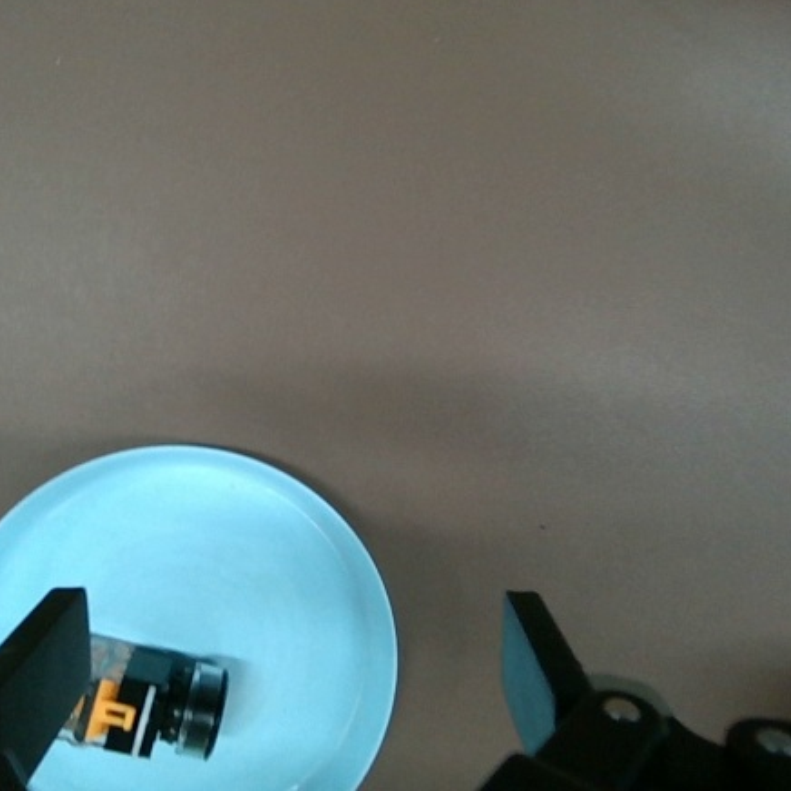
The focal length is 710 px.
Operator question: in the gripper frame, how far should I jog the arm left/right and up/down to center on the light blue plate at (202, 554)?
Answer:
left: 49 mm / down: 32 mm
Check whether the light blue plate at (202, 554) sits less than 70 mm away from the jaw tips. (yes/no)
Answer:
no
